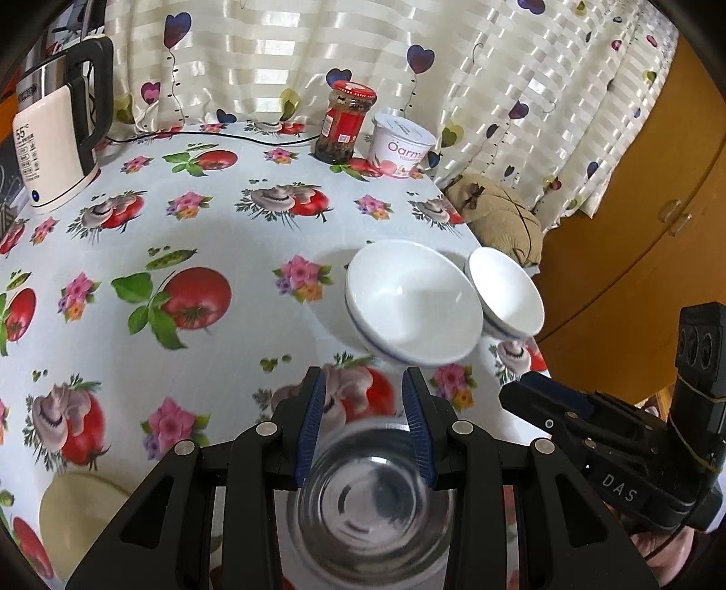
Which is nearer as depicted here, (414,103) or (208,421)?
(208,421)

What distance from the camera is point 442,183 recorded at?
2.191 feet

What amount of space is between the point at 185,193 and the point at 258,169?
0.11 m

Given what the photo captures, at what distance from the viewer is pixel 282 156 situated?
15.25 inches

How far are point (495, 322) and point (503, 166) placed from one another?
0.71 meters

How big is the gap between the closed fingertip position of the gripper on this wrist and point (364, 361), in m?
0.11

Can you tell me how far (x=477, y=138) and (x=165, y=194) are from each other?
2.078 feet

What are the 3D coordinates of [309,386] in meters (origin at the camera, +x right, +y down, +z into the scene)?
(-0.020, 0.032, 0.104)

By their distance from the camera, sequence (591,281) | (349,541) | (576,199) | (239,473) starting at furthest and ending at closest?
(591,281) > (576,199) > (349,541) > (239,473)

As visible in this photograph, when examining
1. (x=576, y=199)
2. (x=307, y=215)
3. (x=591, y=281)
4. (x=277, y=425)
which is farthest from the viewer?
(x=591, y=281)

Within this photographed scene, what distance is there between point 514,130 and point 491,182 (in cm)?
18.6

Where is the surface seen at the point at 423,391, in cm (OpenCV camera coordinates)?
(2.3, 3.2, 9.8)

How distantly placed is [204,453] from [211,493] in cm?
1.3

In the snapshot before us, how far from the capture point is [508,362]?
292 mm

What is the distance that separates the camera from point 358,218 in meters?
0.35

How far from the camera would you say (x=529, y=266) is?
629 mm

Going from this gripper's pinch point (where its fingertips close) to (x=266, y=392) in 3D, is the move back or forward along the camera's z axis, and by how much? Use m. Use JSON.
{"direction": "forward", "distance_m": 0.067}

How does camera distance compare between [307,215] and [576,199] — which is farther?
[576,199]

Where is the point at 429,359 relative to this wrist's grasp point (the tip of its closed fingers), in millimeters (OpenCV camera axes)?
(43, 0, 42)

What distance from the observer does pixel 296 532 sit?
145 millimetres

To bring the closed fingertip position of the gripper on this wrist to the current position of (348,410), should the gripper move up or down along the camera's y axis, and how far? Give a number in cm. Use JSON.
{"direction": "down", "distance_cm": 4.9}

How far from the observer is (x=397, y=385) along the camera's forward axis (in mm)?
235

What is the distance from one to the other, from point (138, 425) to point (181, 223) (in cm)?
21.5

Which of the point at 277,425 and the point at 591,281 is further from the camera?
the point at 591,281

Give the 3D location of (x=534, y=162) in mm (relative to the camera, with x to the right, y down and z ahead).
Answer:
(546, -448, 673)

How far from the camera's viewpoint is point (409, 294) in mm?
244

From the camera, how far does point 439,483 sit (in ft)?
0.20
